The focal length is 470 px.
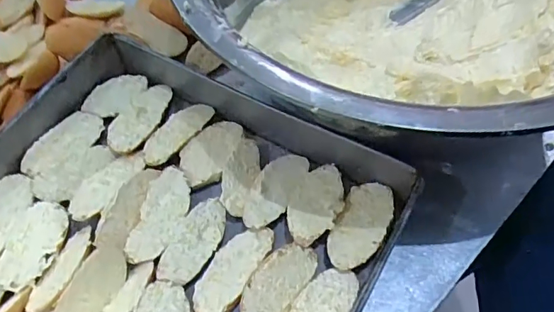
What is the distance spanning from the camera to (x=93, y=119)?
0.49 m

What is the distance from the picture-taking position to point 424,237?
42.7cm

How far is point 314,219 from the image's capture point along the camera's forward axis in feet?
1.35

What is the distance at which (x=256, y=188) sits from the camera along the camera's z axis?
0.43 meters

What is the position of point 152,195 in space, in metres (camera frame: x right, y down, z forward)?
(-0.116, 0.037, 0.438)

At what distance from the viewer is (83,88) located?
0.48 metres

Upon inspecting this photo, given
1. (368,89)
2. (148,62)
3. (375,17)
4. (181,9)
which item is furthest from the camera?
(375,17)

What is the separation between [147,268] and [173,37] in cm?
28.2

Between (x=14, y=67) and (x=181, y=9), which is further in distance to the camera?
(x=14, y=67)

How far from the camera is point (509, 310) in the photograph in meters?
0.46

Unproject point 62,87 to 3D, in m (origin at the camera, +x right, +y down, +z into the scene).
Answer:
(-0.213, -0.068, 0.466)

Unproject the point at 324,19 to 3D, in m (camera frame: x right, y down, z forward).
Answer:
(0.057, -0.162, 0.559)

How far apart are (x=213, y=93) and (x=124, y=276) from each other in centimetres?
19.1

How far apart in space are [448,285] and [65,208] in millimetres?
358

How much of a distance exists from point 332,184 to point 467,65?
0.17 m

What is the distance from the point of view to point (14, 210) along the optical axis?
17.05 inches

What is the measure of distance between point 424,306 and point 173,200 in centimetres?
24.0

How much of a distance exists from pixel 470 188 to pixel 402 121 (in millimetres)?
176

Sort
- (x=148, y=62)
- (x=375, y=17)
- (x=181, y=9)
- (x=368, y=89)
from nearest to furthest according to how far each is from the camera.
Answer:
(x=181, y=9), (x=368, y=89), (x=148, y=62), (x=375, y=17)

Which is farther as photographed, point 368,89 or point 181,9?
point 368,89

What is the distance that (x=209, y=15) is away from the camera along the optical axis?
37.4 cm

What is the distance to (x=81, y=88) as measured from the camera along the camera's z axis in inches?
19.04
